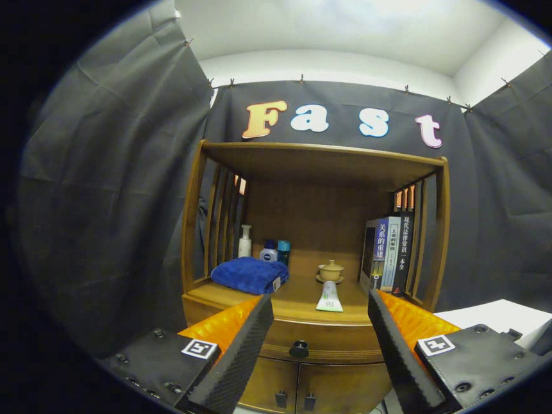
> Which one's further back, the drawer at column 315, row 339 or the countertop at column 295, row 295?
The countertop, it's more distant.
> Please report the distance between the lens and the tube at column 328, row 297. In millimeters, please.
Looks like 451 millimeters.
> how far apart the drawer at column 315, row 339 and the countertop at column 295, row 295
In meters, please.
About 0.17 meters.
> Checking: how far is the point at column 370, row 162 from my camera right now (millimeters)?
446 millimeters from the camera.
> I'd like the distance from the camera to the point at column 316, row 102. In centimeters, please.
Estimated at 135 centimeters.
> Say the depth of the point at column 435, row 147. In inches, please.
I'd estimate 43 inches.
